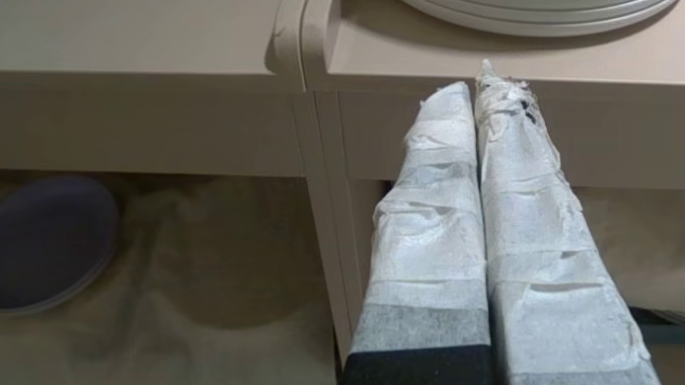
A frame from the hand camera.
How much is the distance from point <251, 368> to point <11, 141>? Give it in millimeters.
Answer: 377 millimeters
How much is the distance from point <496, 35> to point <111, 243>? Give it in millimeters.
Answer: 575 millimeters
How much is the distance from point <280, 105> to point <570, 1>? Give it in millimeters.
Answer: 180 millimeters
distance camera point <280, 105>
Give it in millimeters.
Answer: It's 387 millimeters away.
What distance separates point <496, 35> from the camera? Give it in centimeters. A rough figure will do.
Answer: It's roughly 37 centimeters from the lens.
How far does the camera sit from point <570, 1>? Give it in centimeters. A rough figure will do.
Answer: 33 centimeters or so.
